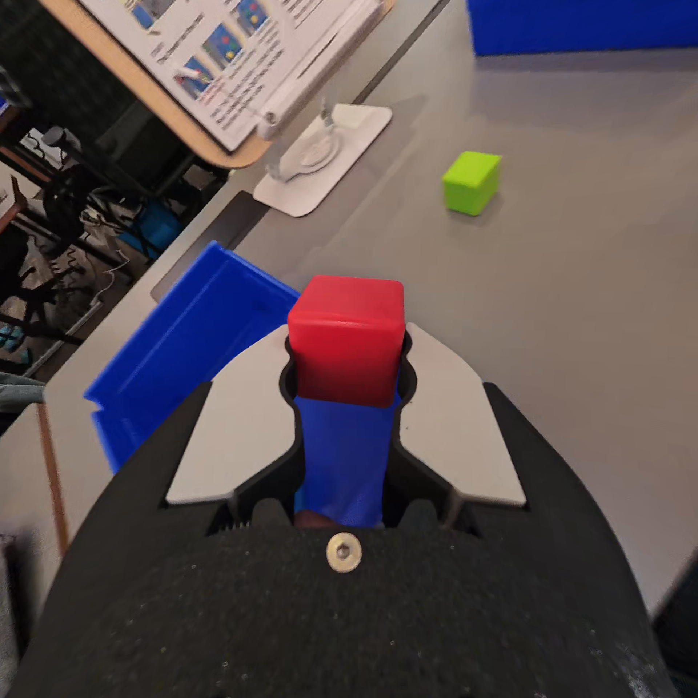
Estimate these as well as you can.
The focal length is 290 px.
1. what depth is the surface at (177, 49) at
Approx. 0.282 metres.
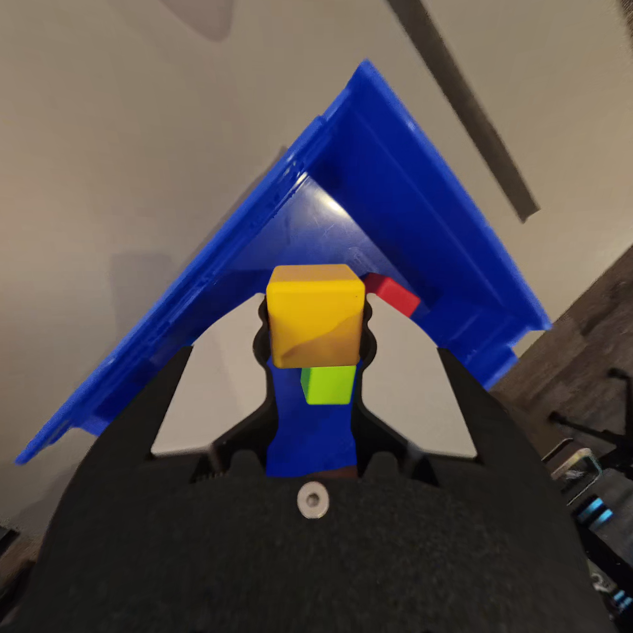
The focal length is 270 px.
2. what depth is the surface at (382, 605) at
Approx. 0.038 metres.
